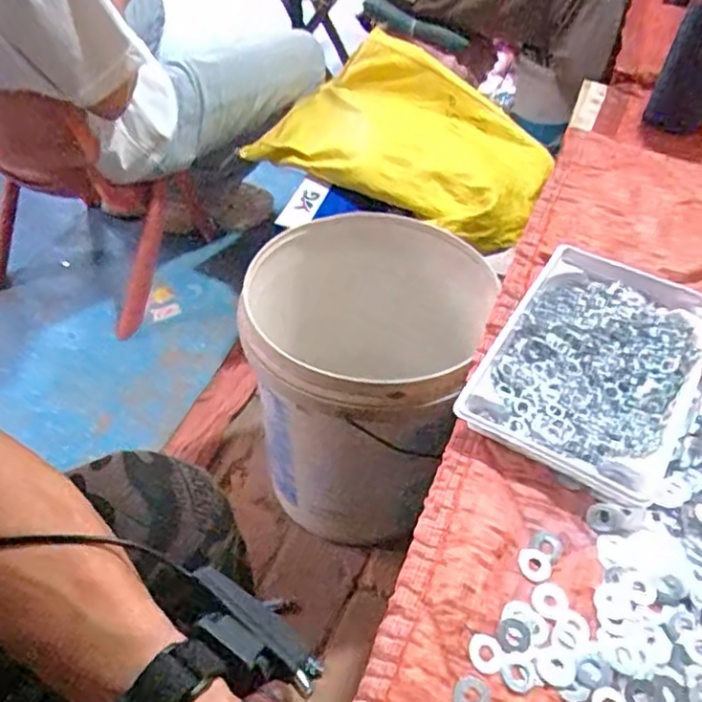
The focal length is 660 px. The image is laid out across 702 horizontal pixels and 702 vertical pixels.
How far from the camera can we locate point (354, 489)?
2.677 ft

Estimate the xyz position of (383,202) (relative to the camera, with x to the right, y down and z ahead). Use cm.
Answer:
(4.7, -21.4, 95.0)

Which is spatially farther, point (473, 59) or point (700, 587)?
point (473, 59)

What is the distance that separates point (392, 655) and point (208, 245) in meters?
0.972

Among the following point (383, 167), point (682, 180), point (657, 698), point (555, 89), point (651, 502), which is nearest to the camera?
point (657, 698)

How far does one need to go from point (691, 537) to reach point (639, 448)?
0.070 meters

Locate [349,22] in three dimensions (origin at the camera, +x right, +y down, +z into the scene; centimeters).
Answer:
(-0.3, -65.5, 131.7)

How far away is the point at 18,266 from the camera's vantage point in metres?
1.247

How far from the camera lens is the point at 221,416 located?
1.095 m

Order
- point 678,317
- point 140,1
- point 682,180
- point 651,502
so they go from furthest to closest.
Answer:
point 140,1, point 682,180, point 678,317, point 651,502

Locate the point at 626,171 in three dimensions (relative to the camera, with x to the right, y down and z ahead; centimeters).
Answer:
(29.8, -19.4, 71.3)

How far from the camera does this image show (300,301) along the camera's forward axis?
35.32 inches

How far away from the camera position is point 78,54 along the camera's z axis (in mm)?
743

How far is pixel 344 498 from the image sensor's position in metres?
0.846

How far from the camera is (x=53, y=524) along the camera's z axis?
338 millimetres

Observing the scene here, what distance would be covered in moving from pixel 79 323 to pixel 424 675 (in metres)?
0.980

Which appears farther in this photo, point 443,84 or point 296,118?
point 296,118

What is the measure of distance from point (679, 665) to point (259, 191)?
42.88 inches

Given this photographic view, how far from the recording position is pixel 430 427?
2.364ft

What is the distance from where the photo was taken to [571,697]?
0.392m

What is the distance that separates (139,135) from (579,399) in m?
0.720

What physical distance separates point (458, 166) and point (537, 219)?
0.980 feet

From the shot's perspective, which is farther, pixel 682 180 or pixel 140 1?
pixel 140 1
